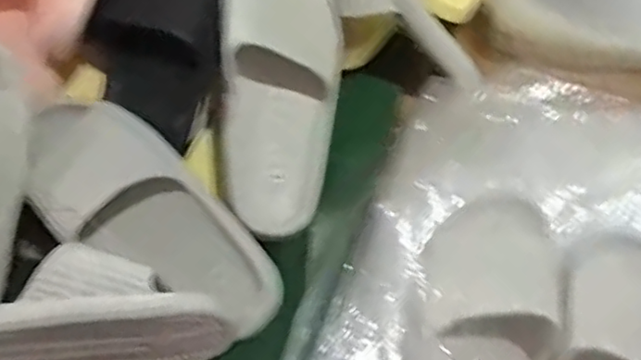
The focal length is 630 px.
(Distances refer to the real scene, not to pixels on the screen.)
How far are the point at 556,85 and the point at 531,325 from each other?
33.1 cm

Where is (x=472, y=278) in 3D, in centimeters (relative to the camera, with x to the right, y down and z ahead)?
(12.7, 8.2, 51.8)

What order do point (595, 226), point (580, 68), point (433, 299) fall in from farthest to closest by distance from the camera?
1. point (580, 68)
2. point (595, 226)
3. point (433, 299)

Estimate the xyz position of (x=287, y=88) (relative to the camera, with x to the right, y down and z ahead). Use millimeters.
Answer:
(-30, -85, 592)

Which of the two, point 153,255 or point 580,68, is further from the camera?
point 580,68

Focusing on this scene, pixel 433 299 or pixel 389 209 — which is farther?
pixel 389 209

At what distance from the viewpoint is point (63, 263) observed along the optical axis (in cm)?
46.7

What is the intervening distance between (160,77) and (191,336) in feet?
0.91

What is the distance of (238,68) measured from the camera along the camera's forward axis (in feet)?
1.86

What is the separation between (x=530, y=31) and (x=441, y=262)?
28.8 cm

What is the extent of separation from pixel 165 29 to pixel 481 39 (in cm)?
34.8

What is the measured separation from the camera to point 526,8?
65.2 cm

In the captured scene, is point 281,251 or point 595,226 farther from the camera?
point 281,251

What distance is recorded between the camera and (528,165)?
0.59 meters

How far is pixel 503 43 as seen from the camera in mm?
713

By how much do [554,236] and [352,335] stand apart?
0.19 meters

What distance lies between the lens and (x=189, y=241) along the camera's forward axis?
551mm

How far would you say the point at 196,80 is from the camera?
0.65 m

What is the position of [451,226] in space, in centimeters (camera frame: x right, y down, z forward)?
(11.5, 4.1, 54.9)

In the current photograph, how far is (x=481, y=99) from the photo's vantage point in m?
0.62

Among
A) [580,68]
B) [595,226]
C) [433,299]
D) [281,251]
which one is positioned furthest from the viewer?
[580,68]

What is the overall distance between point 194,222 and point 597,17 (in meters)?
0.48

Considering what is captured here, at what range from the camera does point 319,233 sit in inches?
22.00
